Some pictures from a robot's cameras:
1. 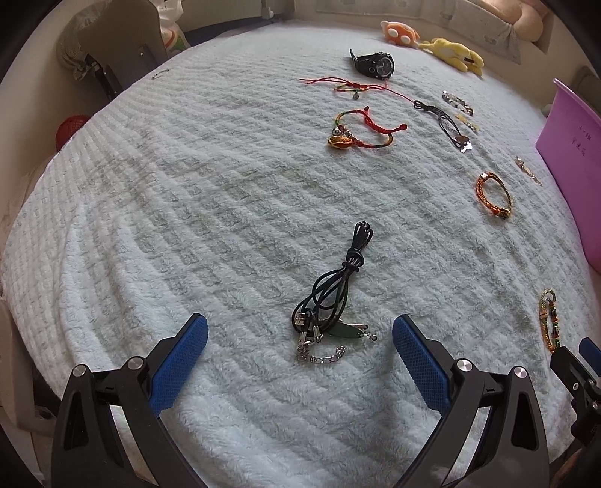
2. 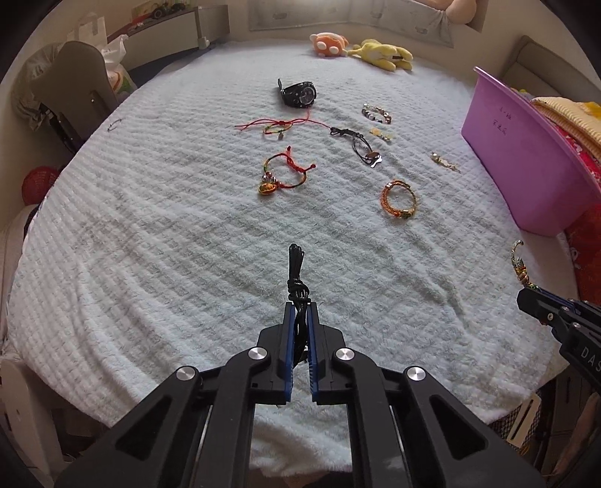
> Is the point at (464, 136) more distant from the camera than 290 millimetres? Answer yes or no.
Yes.
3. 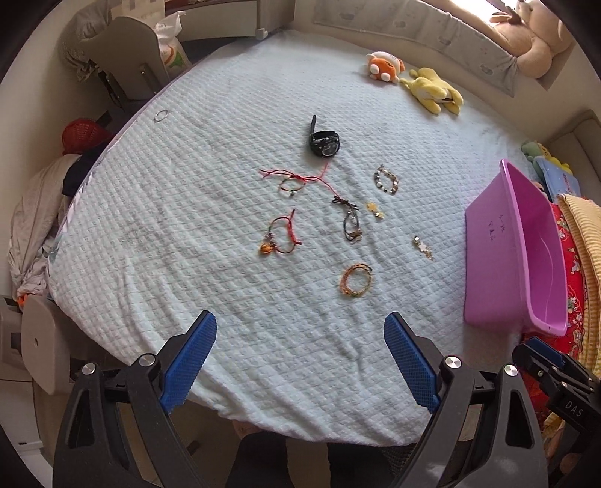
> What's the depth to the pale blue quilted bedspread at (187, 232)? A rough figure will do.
Estimated at 390 millimetres.
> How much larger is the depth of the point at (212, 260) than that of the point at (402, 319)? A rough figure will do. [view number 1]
Just about 30 millimetres.
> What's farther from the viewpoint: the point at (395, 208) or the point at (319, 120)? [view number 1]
The point at (319, 120) is more distant.
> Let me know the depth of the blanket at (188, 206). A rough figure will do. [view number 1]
About 153 millimetres from the camera.
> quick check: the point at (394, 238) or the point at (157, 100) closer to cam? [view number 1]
The closer one is the point at (394, 238).
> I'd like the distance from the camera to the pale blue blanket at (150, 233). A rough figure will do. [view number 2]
About 232 millimetres.
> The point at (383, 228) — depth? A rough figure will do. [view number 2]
248 millimetres or so.
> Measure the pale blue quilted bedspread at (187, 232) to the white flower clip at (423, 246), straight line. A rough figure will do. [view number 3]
I'd say 464 millimetres.
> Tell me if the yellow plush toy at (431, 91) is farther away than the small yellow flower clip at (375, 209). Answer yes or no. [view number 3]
Yes.
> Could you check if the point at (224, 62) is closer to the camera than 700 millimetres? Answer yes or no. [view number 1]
Yes.
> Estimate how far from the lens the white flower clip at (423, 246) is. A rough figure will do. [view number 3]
It's about 427 millimetres away.
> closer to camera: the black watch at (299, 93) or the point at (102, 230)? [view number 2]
The point at (102, 230) is nearer the lens.
